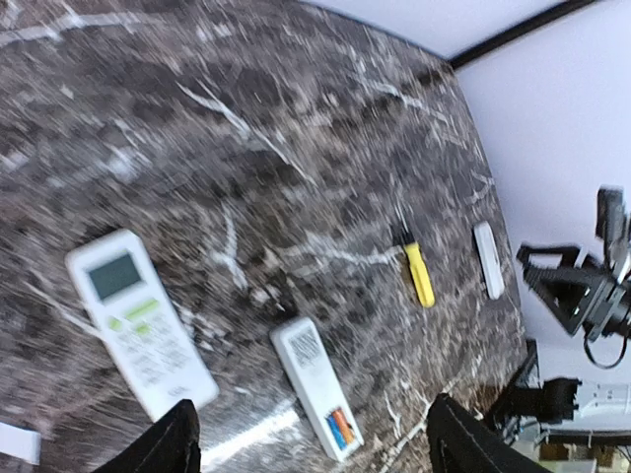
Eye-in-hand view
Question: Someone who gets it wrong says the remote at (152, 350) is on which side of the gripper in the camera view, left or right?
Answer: right

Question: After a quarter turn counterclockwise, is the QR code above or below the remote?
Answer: above

